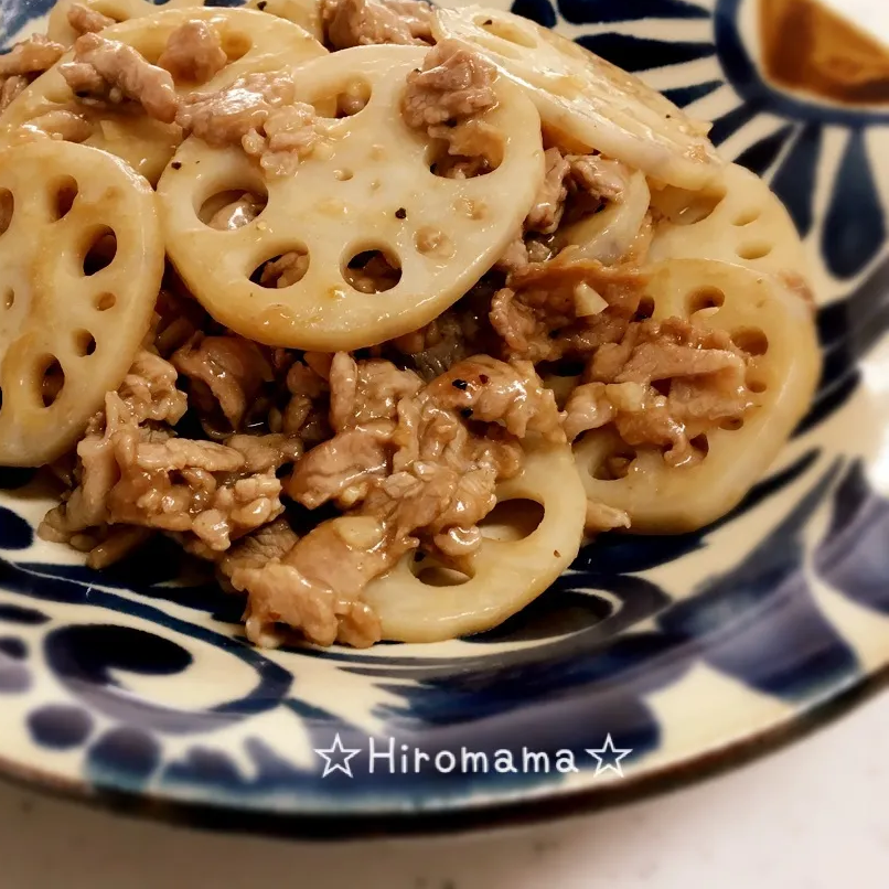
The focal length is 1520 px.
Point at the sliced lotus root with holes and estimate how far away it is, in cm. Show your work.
Position in the image: (350, 212)
Edge pixels: (181, 271), (542, 149)
Size in pixels = √((542 - 181)² + (271 - 149)²) = 381 px
Physical size ≈ 6.3 cm
Distance = focal length · physical size / size in pixels = 1520 · 6.3 / 381 = 25.1 cm
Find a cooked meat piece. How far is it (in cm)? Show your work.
Position in the image: (646, 394)
Edge pixels: (567, 405), (743, 372)
Size in pixels = √((743 - 567)² + (405 - 372)²) = 179 px
Physical size ≈ 3.1 cm
Distance = focal length · physical size / size in pixels = 1520 · 3.1 / 179 = 26.3 cm
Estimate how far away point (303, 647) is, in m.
0.233
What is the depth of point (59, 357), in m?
0.251
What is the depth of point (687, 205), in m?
0.292
